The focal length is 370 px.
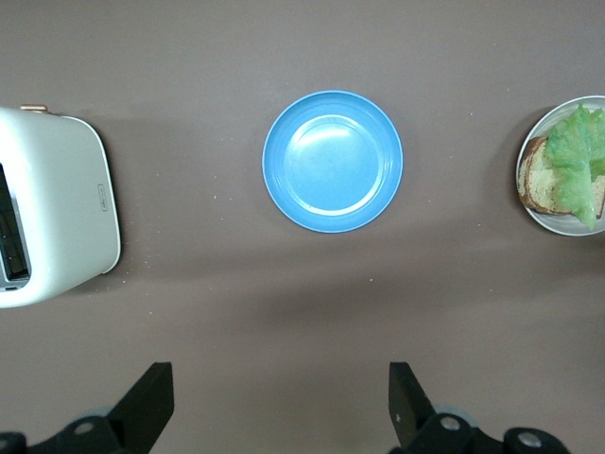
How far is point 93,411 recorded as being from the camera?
614 millimetres

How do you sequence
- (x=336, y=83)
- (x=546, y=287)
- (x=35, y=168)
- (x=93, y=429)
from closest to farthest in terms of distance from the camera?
(x=93, y=429)
(x=35, y=168)
(x=336, y=83)
(x=546, y=287)

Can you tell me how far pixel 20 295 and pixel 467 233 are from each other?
590 millimetres

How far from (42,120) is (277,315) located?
404 mm

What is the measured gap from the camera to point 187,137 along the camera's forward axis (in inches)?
21.02

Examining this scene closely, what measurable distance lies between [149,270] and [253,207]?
19.2 centimetres

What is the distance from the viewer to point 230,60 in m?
0.52

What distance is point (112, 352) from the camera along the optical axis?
1.950 feet

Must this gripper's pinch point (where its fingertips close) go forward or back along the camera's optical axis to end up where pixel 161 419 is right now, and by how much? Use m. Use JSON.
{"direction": "back", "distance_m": 0.025}

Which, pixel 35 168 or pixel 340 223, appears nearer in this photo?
pixel 35 168

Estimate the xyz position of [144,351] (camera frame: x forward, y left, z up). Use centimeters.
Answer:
(59.4, 26.3, -19.6)

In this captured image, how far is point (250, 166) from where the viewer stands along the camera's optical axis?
0.54m

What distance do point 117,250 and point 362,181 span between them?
37.8 centimetres

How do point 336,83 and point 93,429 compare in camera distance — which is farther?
point 336,83

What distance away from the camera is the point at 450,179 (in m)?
0.55

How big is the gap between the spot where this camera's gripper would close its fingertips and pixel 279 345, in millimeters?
446

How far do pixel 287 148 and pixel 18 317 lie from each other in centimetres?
50.9

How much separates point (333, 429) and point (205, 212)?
1.384 ft

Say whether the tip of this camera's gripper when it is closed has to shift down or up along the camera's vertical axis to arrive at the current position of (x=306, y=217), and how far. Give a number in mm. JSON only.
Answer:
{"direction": "up", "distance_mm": 83}

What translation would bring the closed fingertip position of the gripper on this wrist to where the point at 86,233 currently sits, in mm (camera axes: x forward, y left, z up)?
(300, 269, 60)

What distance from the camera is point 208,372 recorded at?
0.60m

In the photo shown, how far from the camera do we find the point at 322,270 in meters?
0.57

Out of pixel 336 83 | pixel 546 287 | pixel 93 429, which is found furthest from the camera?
pixel 546 287

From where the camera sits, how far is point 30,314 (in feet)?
1.91

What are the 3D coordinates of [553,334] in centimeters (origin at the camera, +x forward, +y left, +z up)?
(58.9, -40.2, -16.7)

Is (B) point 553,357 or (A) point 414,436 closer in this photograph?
(A) point 414,436

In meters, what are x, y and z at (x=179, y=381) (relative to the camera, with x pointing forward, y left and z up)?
(0.604, 0.209, -0.249)
